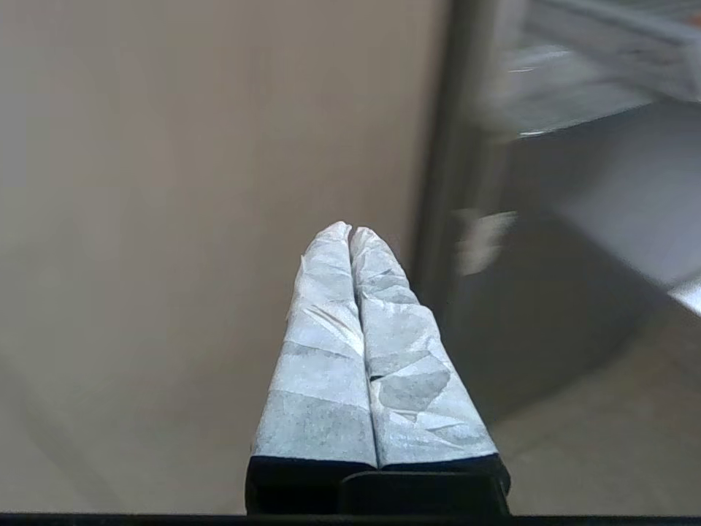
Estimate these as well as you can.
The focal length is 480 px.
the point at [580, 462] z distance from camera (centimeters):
118.6
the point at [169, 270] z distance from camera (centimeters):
49.1
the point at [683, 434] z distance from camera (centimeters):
124.2
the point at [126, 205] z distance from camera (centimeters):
42.3
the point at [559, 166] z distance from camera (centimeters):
58.6
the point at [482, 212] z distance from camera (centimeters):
58.4
